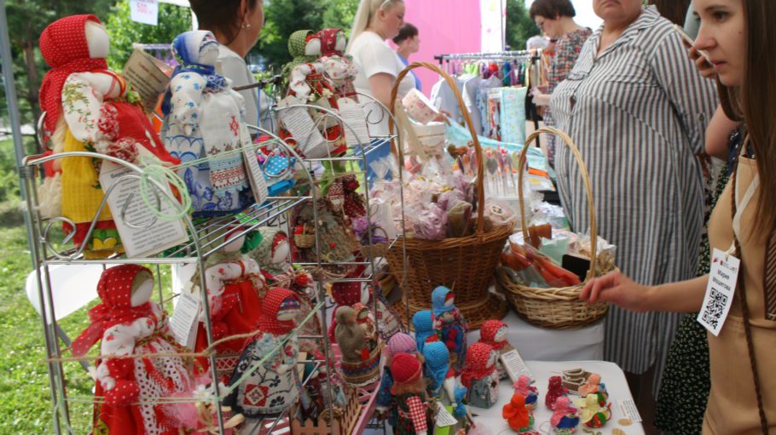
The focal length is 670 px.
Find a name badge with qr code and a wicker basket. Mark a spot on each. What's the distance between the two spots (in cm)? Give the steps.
Name badge with qr code: at (719, 291), depth ≈ 79.1 cm
Wicker basket: at (451, 253), depth ≈ 114.3 cm
Difference across the image ≈ 30.8 cm
Depth difference = 114.3 - 79.1 = 35.2 cm
Distance = √(difference across the image² + depth difference²) = √(30.8² + 35.2²) = 46.8 cm
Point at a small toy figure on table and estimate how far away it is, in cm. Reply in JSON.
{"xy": [389, 378], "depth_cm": 89.7}
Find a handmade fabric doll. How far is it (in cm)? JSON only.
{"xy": [88, 128], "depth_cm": 68.3}
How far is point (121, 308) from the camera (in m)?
0.697
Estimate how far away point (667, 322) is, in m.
1.480
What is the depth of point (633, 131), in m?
1.468
